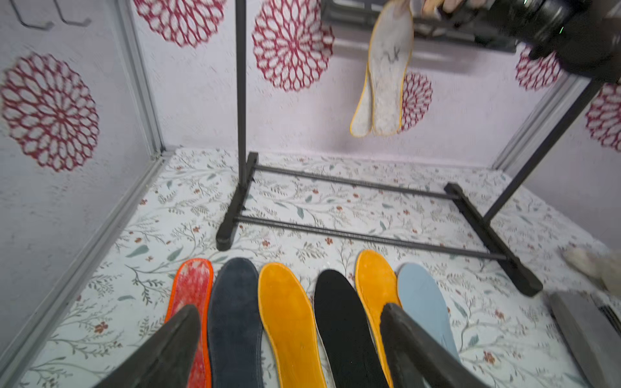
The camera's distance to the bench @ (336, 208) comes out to 50 centimetres.
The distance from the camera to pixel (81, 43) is 37 centimetres.
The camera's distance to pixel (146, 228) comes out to 41 centimetres.
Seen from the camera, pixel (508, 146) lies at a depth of 79 centimetres.
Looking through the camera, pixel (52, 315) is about 29 centimetres away.
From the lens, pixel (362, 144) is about 71 centimetres away.
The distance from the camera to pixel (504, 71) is 61 centimetres.
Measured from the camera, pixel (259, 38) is 57 centimetres away.
